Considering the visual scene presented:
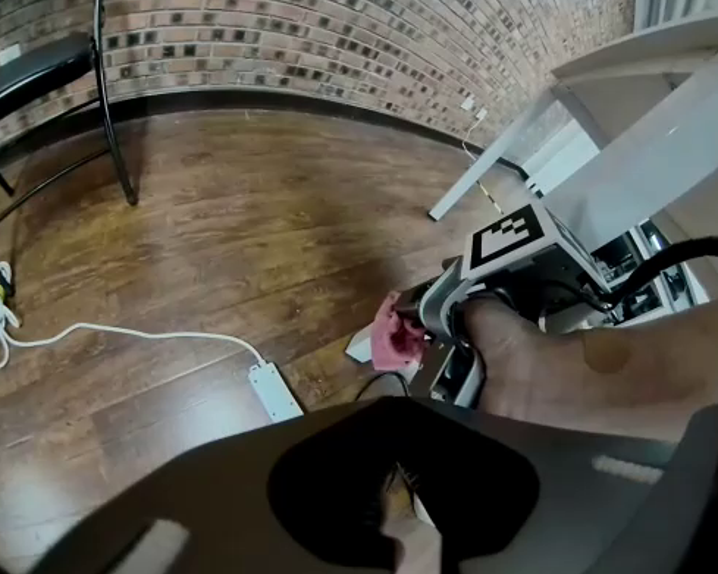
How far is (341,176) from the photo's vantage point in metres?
0.837

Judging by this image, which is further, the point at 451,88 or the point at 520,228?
the point at 451,88

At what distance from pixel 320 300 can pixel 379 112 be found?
4.079 feet

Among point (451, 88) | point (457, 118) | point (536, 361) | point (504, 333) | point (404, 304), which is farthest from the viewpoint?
point (457, 118)

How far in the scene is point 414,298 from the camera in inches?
8.47

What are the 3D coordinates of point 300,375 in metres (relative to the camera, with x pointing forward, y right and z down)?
(0.471, -0.132, 0.193)

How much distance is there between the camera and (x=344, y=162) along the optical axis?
891 mm

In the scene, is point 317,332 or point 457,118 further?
point 457,118

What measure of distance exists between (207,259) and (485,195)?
5.773ft

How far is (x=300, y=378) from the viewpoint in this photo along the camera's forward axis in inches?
18.45

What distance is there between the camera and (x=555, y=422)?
0.244 feet

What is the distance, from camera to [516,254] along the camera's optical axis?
107 millimetres

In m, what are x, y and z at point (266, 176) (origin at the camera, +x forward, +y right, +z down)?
(0.685, -0.315, -0.364)

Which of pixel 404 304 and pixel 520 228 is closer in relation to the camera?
pixel 520 228

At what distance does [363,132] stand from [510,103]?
5.034 ft

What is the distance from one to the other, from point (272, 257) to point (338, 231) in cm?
23.0

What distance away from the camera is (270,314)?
50.6 centimetres

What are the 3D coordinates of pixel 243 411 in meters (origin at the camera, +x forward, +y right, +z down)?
(0.393, -0.237, 0.246)

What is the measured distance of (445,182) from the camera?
1234 mm

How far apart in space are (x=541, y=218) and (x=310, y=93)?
4.052 ft

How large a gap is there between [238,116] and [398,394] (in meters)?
1.208

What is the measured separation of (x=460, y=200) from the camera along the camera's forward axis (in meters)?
1.205

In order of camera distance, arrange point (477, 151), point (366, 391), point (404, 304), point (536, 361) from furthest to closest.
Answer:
1. point (477, 151)
2. point (366, 391)
3. point (404, 304)
4. point (536, 361)
